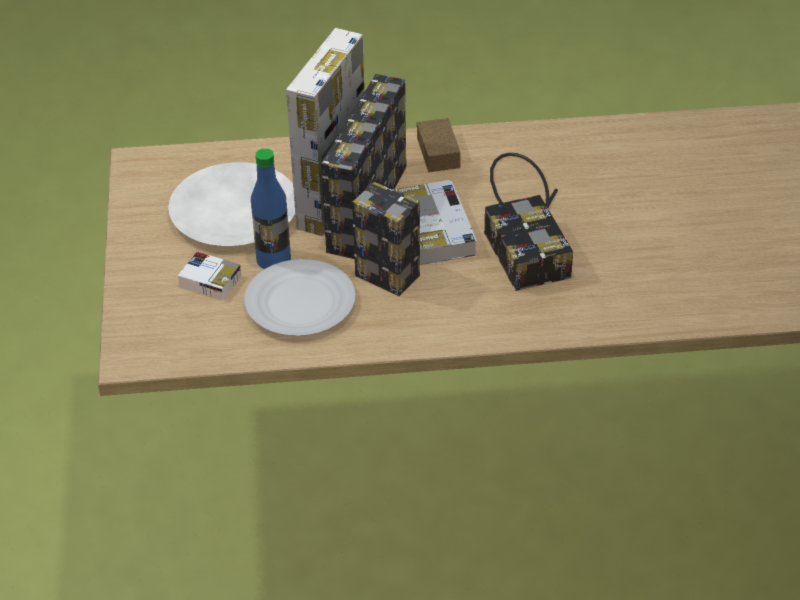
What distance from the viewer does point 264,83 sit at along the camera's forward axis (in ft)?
14.878

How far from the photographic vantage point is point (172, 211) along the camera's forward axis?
2.942 m

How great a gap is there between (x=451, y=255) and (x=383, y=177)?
19.0 centimetres

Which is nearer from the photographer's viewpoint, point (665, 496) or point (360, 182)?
point (360, 182)

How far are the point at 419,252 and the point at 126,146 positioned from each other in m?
1.741

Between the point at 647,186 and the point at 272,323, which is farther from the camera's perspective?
the point at 647,186

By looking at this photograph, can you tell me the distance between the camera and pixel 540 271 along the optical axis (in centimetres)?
279.6

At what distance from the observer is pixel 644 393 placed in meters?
3.678

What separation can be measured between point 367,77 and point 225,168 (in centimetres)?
157.9

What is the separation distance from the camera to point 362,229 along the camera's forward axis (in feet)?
9.036

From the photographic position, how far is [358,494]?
347.9 centimetres

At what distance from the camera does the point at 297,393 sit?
12.112 feet

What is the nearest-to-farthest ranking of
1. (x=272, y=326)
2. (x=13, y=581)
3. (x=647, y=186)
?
(x=272, y=326)
(x=647, y=186)
(x=13, y=581)

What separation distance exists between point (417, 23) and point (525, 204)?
1.966 metres

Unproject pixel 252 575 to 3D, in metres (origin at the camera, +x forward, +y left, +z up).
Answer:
(3.330, 0.295, -0.551)

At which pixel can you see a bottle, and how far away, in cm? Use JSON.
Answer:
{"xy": [269, 213], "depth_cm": 276.6}

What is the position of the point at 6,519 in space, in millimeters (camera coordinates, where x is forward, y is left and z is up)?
(3443, 813, -454)

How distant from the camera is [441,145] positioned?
9.967 ft
